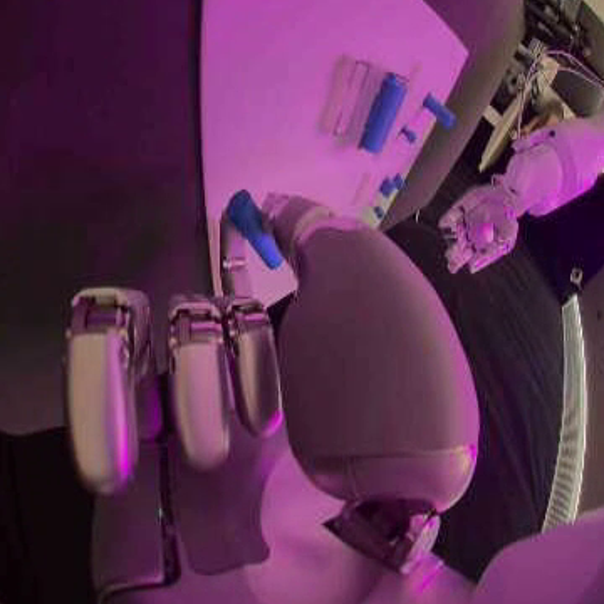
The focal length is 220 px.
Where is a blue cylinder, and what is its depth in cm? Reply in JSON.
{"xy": [390, 96], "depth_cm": 16.1}
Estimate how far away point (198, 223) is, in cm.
18.6
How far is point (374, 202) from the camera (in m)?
0.37
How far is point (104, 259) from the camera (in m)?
0.15
